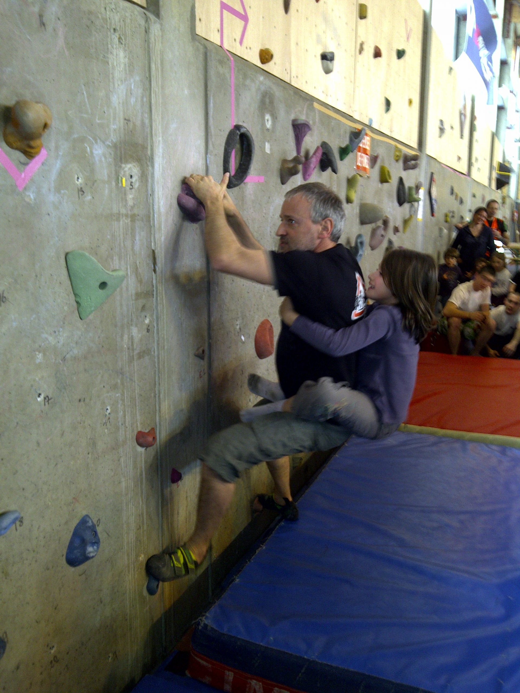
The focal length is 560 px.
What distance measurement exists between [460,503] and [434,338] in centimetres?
306

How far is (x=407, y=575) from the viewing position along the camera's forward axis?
1845 mm

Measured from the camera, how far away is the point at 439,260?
7008 mm

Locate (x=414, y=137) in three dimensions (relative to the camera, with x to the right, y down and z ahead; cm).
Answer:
(144, -196, 523)

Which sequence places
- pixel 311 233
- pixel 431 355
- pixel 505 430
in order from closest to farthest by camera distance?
pixel 311 233 < pixel 505 430 < pixel 431 355

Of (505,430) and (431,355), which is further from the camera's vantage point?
(431,355)

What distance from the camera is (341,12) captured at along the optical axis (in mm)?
3174

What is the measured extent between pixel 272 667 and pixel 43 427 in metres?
0.89

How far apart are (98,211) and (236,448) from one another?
0.82 m

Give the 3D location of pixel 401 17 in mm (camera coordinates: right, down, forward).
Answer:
(1124, -2610, 4438)

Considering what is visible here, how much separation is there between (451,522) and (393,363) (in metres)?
0.73

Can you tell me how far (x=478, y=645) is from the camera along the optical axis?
5.08 feet

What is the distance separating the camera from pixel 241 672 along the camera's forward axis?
1.53 metres

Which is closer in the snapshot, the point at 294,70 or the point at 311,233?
the point at 311,233

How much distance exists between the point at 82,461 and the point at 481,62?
910 centimetres

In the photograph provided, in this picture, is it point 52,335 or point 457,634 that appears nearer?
point 52,335

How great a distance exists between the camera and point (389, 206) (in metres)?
4.49

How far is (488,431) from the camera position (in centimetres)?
302

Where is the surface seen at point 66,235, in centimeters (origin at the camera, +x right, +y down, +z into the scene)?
(-45, -26, 131)

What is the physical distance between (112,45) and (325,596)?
5.51 ft

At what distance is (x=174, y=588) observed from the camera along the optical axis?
1897 mm

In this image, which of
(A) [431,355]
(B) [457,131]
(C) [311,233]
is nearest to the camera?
(C) [311,233]

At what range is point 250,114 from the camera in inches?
86.0
